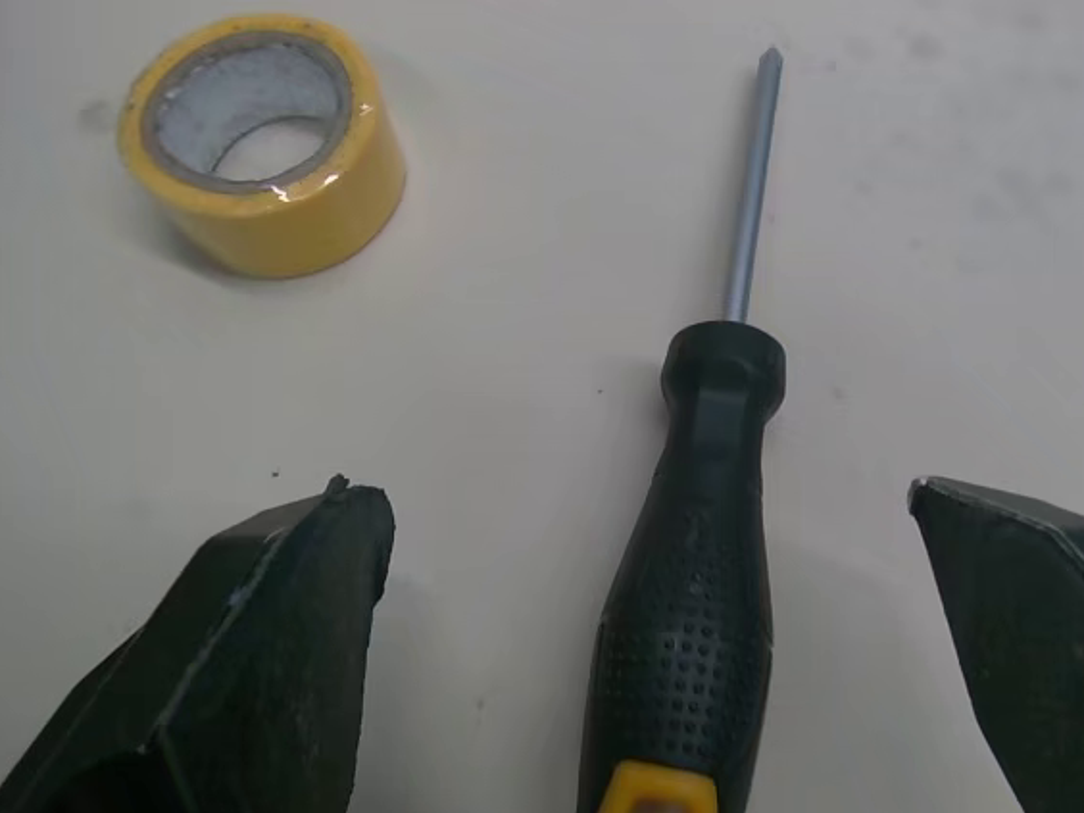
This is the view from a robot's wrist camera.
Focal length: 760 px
Would a gripper starting at the right edge of the image have more or less risk of hitting the yellow tape roll than one at the left edge? -> less
Which side of centre, left or right, is the only one the yellow tape roll is absent from? -> right
In a 1x2 grid whose cells are indexed by increasing x, which cell contains the metal shaft, column 1 or column 0? -> column 1
